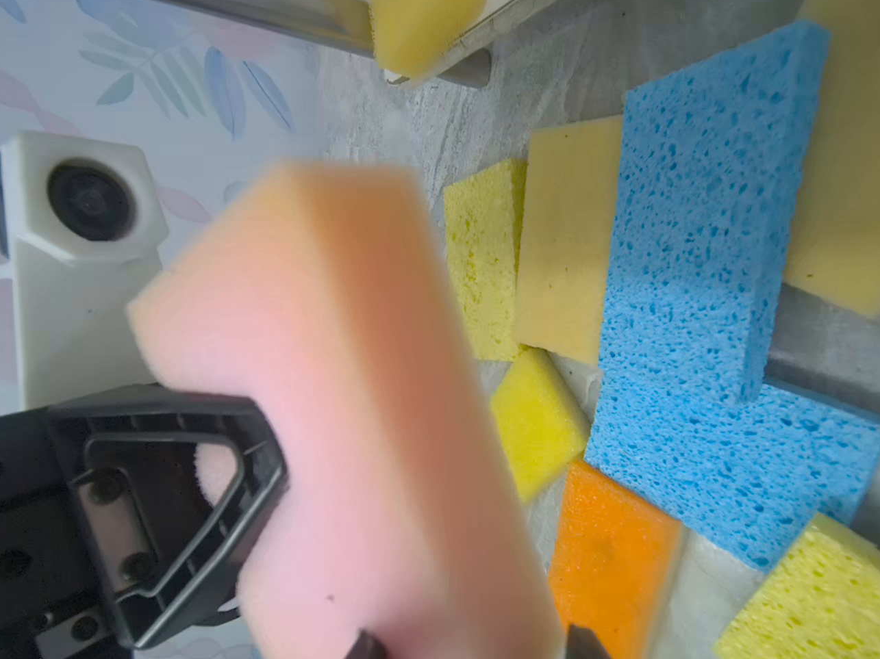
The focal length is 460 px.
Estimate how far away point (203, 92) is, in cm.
52.6
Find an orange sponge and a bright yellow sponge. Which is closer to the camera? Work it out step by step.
Orange sponge: at (617, 540), depth: about 25.2 cm
Bright yellow sponge: at (425, 12), depth: about 21.9 cm
Depths: 21.9 < 25.2
Answer: bright yellow sponge
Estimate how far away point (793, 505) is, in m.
0.19
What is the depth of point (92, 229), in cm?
13.9
